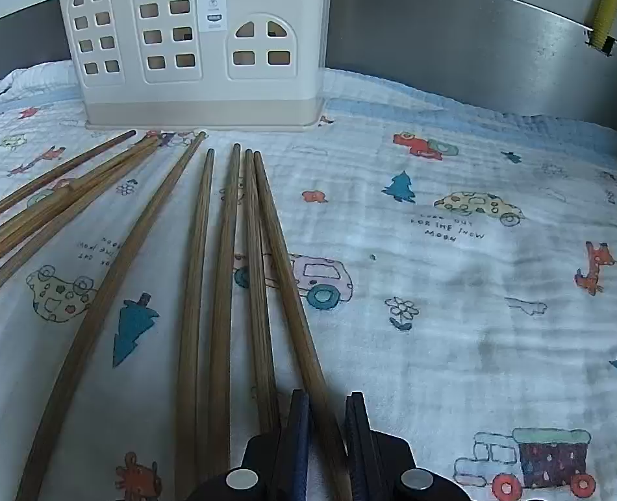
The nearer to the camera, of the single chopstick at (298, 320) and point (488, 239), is the single chopstick at (298, 320).
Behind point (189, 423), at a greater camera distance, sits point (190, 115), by 15 cm.
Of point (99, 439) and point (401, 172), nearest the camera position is point (99, 439).
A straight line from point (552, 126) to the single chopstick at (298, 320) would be 33 cm long.
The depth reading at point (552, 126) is 32 cm.
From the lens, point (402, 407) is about 12 cm away.
